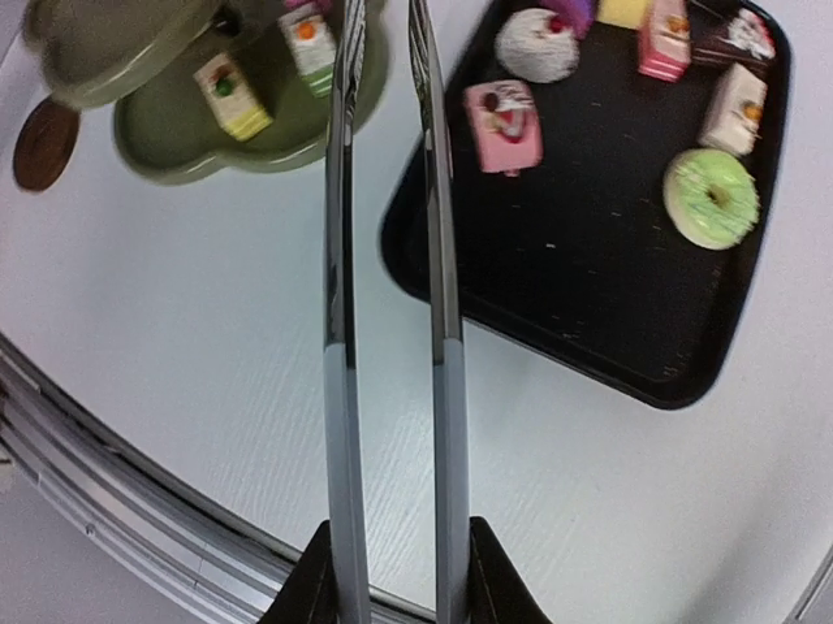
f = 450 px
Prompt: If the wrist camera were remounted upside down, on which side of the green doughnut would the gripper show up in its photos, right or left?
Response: right

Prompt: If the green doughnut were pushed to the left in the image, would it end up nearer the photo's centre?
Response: yes

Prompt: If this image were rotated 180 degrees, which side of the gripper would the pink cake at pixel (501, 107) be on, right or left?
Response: left

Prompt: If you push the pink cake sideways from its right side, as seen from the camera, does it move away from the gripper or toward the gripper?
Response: toward the gripper

